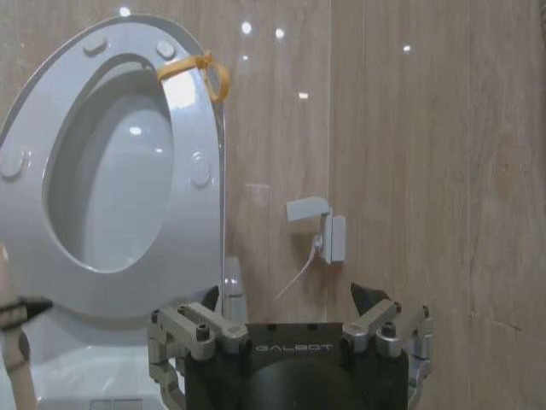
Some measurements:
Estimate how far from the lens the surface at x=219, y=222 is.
443 mm

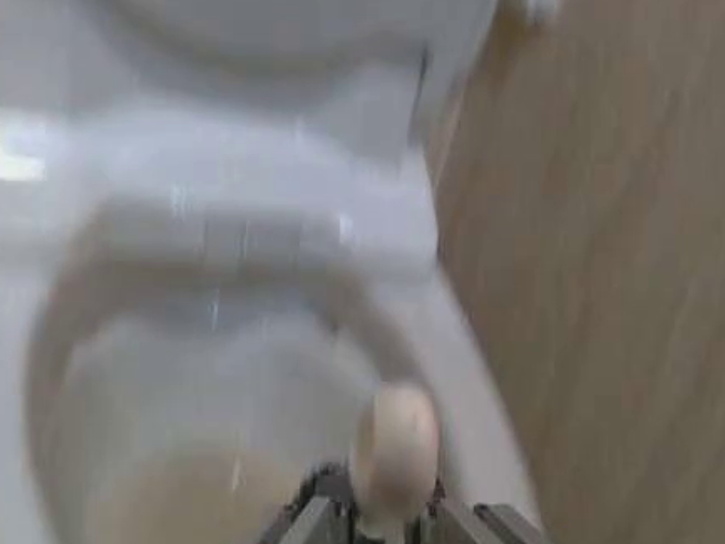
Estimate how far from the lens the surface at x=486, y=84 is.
821 mm

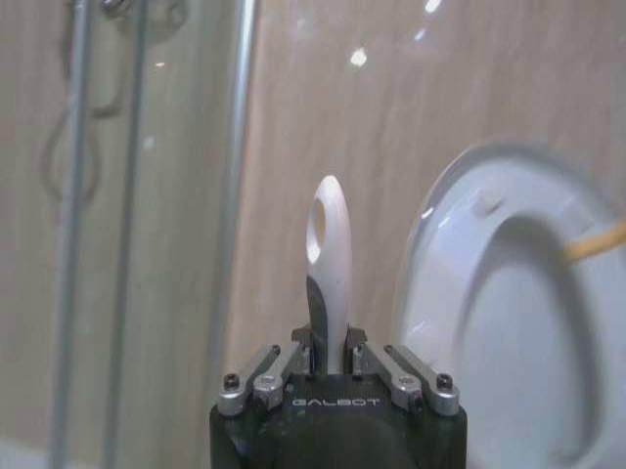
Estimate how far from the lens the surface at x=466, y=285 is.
499 mm

